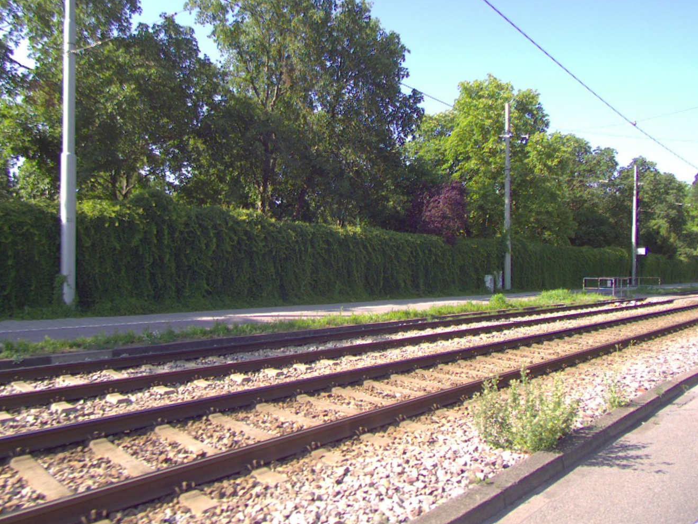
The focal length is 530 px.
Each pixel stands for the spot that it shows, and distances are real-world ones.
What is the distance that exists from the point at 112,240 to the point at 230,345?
20.5ft

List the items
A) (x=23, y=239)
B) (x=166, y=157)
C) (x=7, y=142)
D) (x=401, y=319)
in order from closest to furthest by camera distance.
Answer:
(x=23, y=239) < (x=401, y=319) < (x=7, y=142) < (x=166, y=157)

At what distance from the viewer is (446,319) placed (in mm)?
15085

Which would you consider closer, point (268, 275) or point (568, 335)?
point (568, 335)

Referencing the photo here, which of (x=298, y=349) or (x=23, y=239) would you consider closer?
(x=298, y=349)

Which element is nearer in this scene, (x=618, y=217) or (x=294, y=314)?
(x=294, y=314)

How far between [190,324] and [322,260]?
338 inches

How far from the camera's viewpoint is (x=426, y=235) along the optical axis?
25832 mm

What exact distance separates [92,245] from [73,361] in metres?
6.84

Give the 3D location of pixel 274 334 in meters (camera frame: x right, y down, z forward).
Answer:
(-1.62, 1.50, 11.28)

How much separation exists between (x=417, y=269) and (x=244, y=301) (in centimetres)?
1037

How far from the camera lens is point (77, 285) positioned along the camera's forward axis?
512 inches

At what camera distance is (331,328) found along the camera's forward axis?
12.7 metres

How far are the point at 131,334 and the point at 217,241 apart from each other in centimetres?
703

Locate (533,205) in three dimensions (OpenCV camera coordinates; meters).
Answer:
(12.11, -3.59, 37.04)

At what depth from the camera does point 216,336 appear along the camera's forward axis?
34.0ft

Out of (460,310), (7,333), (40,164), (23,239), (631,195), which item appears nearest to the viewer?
(7,333)

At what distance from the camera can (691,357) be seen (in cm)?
966

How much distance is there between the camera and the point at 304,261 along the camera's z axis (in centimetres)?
1907

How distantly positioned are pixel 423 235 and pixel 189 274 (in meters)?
13.3

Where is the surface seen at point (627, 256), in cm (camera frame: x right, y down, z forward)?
(2367, -44, 4884)

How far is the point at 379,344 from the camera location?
10332 mm

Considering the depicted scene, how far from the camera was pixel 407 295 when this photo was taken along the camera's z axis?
2357cm
